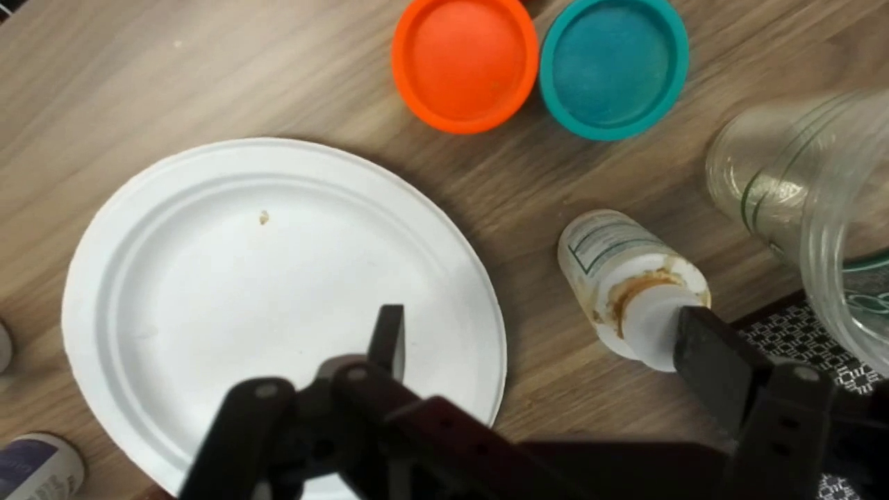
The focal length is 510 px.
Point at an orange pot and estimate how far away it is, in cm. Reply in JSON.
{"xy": [464, 66], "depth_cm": 17.9}
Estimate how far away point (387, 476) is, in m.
0.10
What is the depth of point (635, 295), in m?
0.17
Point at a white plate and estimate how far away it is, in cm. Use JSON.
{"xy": [244, 291], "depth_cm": 26.3}
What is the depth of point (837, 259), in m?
0.13
